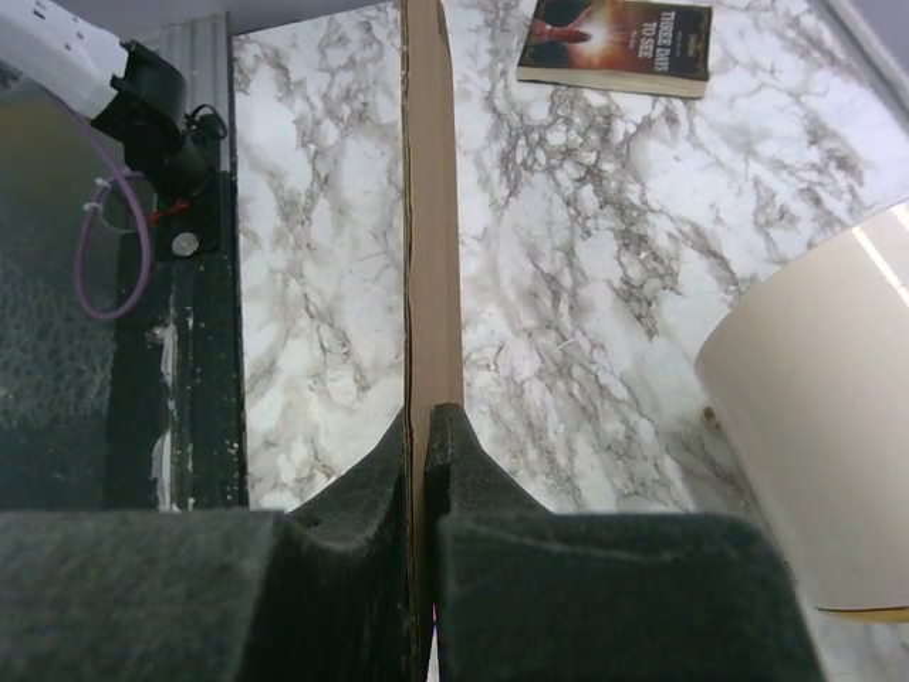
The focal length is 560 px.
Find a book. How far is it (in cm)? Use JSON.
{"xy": [627, 46], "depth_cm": 64.1}
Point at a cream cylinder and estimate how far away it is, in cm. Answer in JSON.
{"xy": [803, 370], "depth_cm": 28.2}
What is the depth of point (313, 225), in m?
0.594
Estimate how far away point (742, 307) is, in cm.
31.6
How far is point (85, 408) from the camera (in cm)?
52.9
